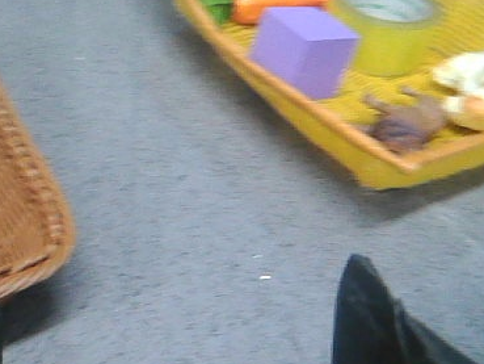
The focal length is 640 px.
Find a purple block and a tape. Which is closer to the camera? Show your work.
Purple block: at (304, 46), depth ≈ 51.1 cm
Tape: at (395, 17), depth ≈ 63.0 cm
Depths: 51.1 < 63.0
Closer: purple block
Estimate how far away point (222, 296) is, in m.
0.402
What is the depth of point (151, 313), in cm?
38.7
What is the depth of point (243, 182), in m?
0.487
